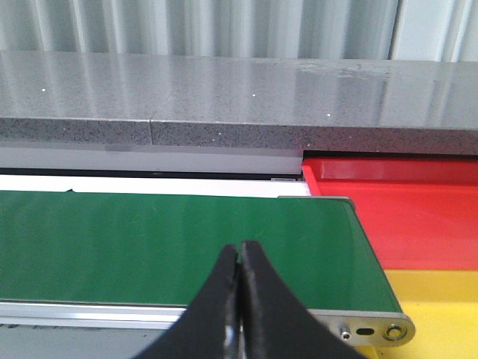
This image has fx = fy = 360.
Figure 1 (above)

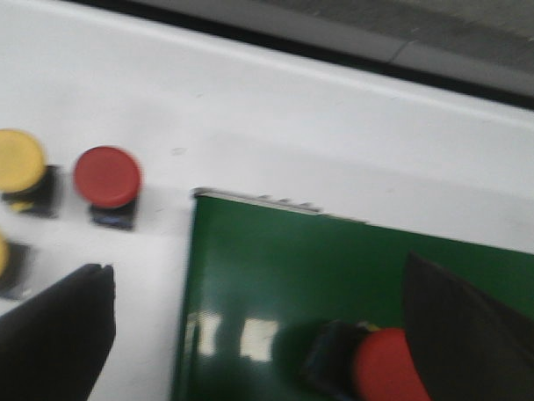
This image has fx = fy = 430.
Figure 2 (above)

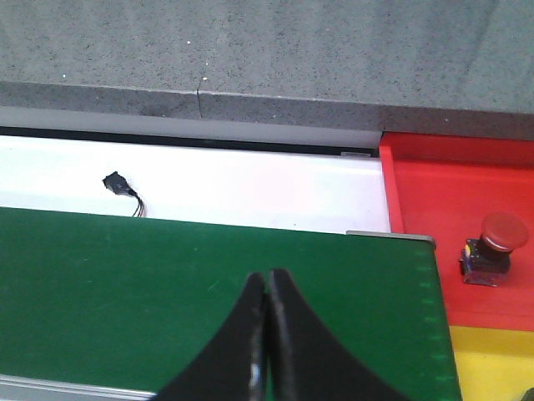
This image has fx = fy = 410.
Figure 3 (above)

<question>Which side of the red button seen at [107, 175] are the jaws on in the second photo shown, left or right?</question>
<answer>right</answer>
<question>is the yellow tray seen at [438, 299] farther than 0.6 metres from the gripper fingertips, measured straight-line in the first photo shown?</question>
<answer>no</answer>
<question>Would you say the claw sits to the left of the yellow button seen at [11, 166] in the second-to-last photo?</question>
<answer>no</answer>
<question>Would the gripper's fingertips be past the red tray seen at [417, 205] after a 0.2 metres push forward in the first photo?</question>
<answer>no</answer>
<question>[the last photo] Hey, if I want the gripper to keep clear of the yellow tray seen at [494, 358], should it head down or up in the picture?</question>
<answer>up</answer>
